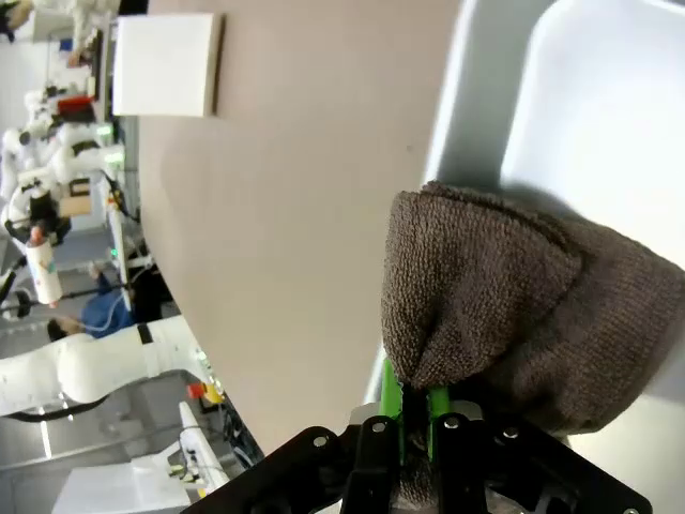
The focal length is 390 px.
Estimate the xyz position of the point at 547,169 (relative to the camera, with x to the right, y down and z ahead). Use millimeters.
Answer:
(74, -35, 120)

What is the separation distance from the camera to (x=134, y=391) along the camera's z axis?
11.090 ft

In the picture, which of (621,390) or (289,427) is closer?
(621,390)

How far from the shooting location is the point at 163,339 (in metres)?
0.732

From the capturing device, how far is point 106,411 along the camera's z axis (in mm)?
3015

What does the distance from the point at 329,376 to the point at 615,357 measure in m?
0.196

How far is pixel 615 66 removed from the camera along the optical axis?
0.296 ft

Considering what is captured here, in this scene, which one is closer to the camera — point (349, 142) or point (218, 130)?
point (349, 142)

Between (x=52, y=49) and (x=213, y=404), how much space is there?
5332 mm

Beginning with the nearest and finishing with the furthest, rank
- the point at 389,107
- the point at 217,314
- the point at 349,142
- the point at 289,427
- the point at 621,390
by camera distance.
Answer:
the point at 621,390 < the point at 389,107 < the point at 349,142 < the point at 289,427 < the point at 217,314

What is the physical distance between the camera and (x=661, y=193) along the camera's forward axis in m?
0.089

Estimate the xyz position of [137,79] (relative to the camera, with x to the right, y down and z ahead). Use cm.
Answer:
(-19.3, -18.3, 31.5)

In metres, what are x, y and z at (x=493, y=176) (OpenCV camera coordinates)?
(0.059, -0.035, 0.136)

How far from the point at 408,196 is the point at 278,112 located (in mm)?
173

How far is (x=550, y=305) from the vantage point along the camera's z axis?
10.3 cm

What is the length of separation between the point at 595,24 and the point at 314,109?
0.165 metres

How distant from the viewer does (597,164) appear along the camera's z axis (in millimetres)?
105

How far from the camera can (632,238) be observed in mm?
100

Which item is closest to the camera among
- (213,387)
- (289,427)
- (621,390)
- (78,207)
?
(621,390)

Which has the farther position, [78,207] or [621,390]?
[78,207]

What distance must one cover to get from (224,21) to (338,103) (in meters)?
0.204

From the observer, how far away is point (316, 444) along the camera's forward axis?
0.095 m

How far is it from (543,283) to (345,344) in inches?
6.02
